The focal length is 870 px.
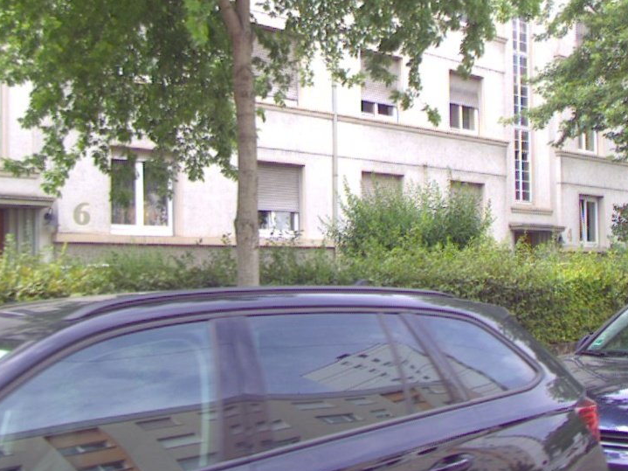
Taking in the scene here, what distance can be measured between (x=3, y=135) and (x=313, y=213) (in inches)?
296

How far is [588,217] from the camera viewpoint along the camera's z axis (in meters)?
29.6

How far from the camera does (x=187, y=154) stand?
39.1ft

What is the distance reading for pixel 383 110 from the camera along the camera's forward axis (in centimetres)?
2264

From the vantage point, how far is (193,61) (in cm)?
1050

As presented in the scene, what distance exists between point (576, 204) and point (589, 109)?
12917 millimetres

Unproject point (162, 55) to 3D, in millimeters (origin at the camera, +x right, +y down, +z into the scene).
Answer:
(-1839, -2092, 10418)

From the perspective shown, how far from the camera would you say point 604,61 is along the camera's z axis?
16976mm

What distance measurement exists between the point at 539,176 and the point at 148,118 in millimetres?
18562

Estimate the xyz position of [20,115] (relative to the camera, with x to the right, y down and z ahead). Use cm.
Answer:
(-373, -146, 1084)

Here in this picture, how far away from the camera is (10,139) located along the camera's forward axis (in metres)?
15.6

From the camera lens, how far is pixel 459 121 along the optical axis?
81.5 ft

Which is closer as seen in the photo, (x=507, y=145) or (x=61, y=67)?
(x=61, y=67)

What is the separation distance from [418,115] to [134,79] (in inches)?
513

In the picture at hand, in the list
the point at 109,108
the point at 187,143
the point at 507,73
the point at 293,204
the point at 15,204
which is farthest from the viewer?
the point at 507,73

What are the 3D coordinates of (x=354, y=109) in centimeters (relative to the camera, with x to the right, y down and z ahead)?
(97, -297, 2143)

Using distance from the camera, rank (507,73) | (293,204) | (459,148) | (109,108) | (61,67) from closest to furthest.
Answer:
(61,67) → (109,108) → (293,204) → (459,148) → (507,73)

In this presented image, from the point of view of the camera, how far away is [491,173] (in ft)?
83.2

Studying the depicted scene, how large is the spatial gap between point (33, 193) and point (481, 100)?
14.4 meters

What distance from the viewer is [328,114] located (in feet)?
68.4

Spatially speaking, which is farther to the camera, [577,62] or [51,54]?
[577,62]

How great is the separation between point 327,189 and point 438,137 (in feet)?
14.8

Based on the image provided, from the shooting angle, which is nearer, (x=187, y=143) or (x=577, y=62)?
(x=187, y=143)
